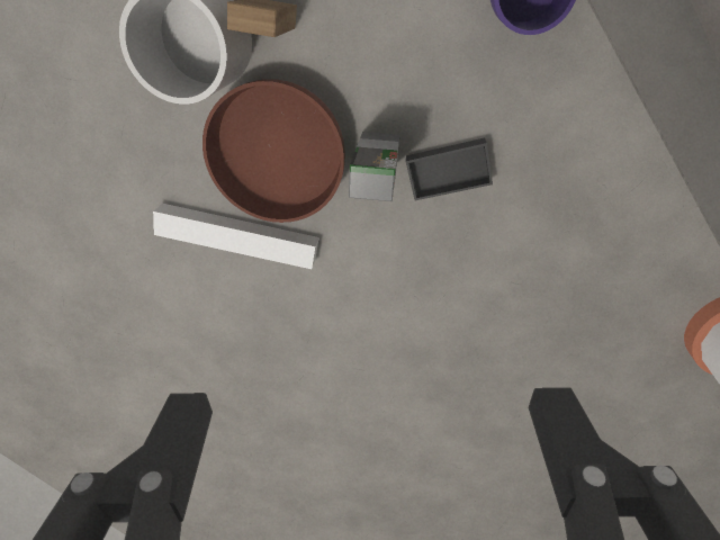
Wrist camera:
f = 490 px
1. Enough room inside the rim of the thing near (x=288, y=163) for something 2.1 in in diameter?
yes
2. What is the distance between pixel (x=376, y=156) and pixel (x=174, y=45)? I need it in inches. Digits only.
7.3
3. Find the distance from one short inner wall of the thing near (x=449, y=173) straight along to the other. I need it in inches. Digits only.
2.4
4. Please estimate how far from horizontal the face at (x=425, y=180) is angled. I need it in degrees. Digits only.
0
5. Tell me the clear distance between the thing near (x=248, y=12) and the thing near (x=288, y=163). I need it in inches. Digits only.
1.4
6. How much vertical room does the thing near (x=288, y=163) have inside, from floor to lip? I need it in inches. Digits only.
0.9
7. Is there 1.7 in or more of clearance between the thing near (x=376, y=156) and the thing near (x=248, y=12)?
yes
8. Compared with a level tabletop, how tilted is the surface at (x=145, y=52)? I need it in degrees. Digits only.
90
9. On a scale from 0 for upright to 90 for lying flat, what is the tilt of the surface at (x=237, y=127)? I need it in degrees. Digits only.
90
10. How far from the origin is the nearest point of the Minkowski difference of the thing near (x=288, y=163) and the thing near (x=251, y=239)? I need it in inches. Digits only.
0.9
